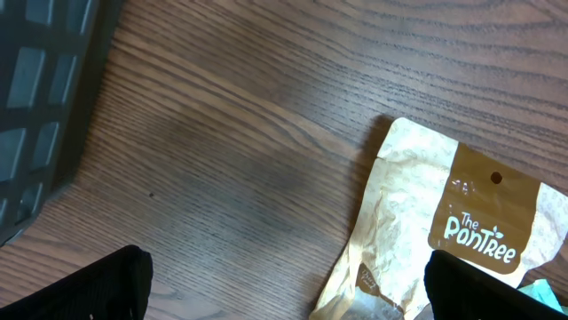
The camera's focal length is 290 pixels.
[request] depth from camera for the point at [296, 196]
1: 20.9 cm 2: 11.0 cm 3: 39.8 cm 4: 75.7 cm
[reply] 1
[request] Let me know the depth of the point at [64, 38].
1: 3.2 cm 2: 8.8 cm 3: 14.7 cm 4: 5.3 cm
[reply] 3
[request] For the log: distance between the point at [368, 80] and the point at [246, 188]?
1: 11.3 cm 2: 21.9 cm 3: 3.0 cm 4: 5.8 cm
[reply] 1
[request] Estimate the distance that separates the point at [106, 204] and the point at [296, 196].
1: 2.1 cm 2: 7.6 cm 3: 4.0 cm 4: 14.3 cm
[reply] 4
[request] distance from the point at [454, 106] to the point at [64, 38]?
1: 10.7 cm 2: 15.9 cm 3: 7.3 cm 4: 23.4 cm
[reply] 4
